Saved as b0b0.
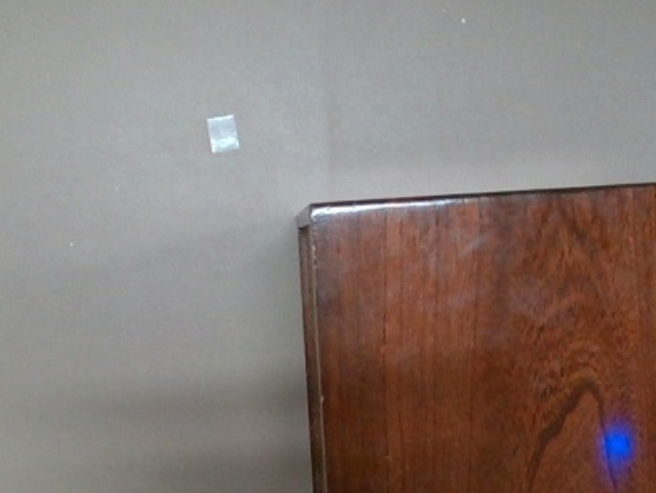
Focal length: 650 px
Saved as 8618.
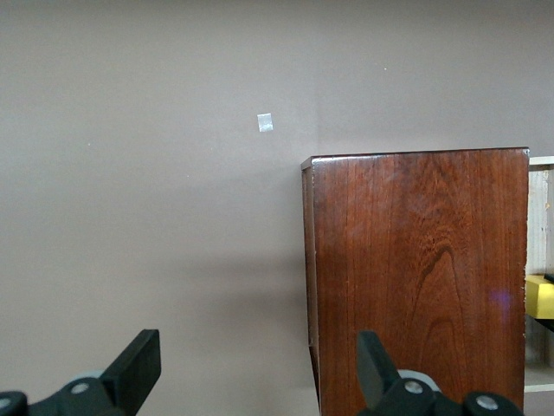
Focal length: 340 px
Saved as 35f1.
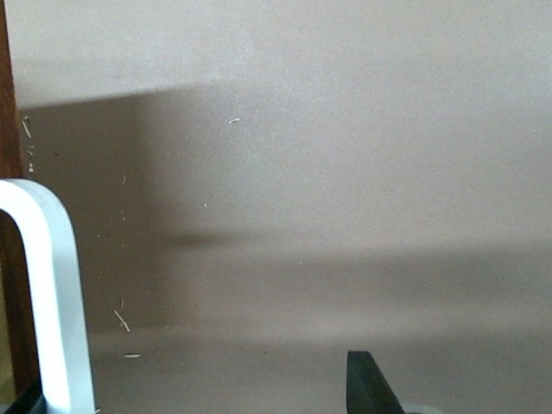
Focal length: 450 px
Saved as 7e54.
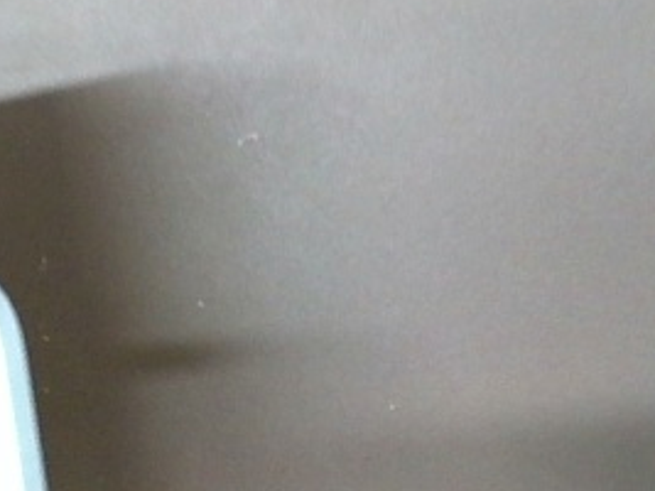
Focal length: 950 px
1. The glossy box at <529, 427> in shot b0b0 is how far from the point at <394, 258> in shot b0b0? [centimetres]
Approximately 13.0 cm
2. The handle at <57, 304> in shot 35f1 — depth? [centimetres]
Approximately 11.3 cm
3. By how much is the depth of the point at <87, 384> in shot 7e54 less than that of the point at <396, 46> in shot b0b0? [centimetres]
27.2 cm
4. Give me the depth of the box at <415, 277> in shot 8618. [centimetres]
Approximately 40.5 cm
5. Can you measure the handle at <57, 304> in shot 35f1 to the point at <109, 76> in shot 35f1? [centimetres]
Approximately 20.4 cm
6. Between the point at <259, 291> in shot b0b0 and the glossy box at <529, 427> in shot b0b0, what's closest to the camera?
The glossy box at <529, 427> in shot b0b0
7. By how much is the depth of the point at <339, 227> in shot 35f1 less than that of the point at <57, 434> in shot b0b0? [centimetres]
28.8 cm
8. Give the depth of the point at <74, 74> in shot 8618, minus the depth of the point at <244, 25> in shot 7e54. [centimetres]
27.3 cm
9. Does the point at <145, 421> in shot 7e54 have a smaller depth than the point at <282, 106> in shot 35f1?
Nope
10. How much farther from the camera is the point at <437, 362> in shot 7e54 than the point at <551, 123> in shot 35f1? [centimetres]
4.5 cm
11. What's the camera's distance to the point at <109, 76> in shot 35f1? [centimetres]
Approximately 27.7 cm
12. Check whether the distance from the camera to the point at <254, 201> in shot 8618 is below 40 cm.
Nope
